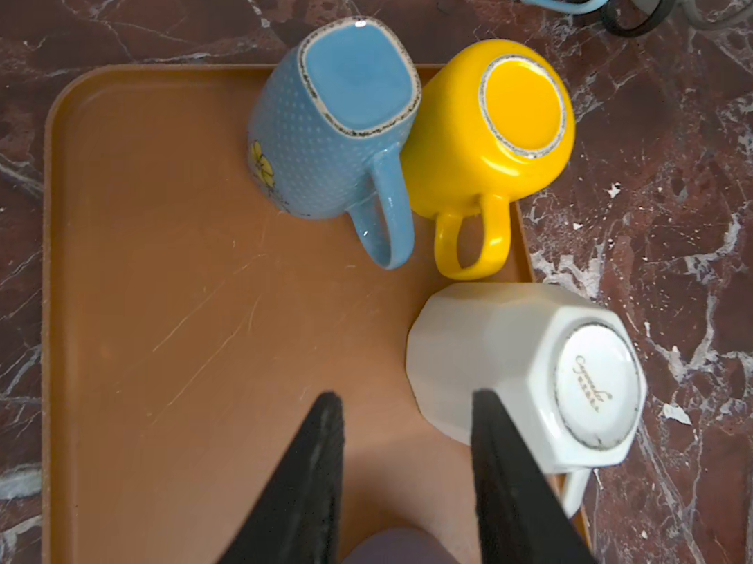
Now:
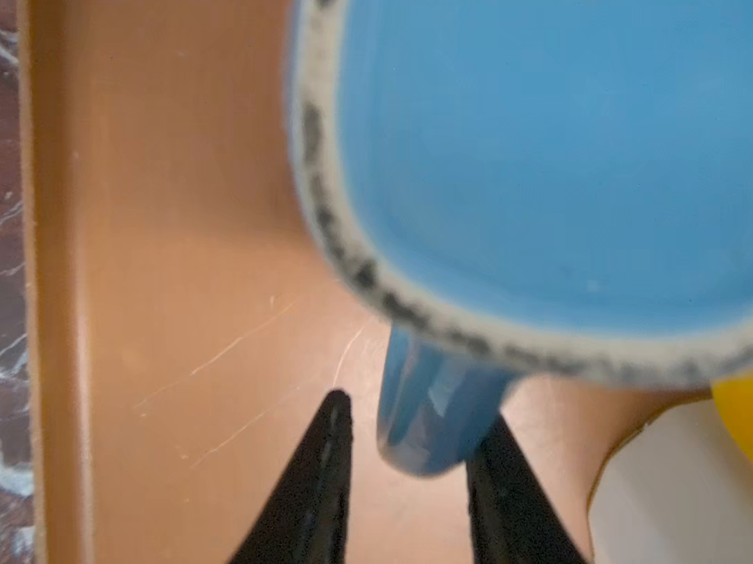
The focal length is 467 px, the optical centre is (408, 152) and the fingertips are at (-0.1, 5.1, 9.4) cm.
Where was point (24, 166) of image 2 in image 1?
[44, 231]
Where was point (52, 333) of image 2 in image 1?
[56, 341]
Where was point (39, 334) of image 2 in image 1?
[49, 342]
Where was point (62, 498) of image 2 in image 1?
[59, 480]
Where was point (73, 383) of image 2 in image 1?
[64, 380]
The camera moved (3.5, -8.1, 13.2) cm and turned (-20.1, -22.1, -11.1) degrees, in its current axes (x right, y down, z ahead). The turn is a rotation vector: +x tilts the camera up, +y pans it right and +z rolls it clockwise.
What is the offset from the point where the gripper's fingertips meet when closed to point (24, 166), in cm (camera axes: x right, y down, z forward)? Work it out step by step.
Same point in image 1: (44, 231)
Lens distortion: small
Without the rotation = (44, 231) rotated by (20.1, 22.1, 11.1) degrees = (279, 20)
Disparity in x = 279 - 24 = 255 px
Pixels from centre = 279 - 408 = -129 px
Depth = (focal length * move right - pixels from centre * move ahead) / disparity = (467 * 3.5 - (-129) * 13.2) / 255 = (1634.5 - (-1702.8)) / 255 = 3337.3 / 255 = 13.1 cm
Right of the camera = (x - centre x) * depth / focal length = (24 - 408) * 13.1 / 467 = -10.8 cm
Down from the camera = (y - centre y) * depth / focal length = (166 - 152) * 13.1 / 467 = 0.4 cm
From the fingertips = (right, down, depth) - fingertips = (-10.8, 0.4, 13.1) - (-0.1, 5.1, 9.4) = (-10.7, -4.7, 3.7) cm
Between the fingers? no
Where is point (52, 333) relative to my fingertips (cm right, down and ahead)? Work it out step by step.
Same point in image 1: (56, 341)
Lens distortion: small
Without the rotation = (56, 341) rotated by (20.1, 22.1, 11.1) degrees = (285, 111)
Disparity in x = 285 - 52 = 233 px
Pixels from centre = 285 - 408 = -123 px
Depth = (focal length * move right - pixels from centre * move ahead) / disparity = (467 * 3.5 - (-123) * 13.2) / 233 = (1634.5 - (-1623.6)) / 233 = 3258.1 / 233 = 14.0 cm
Right of the camera: about -10.7 cm
Down from the camera: about 5.0 cm
From the fingertips = (right, down, depth) - fingertips = (-10.7, 5.0, 14.0) - (-0.1, 5.1, 9.4) = (-10.6, -0.1, 4.6) cm
Between the fingers? no
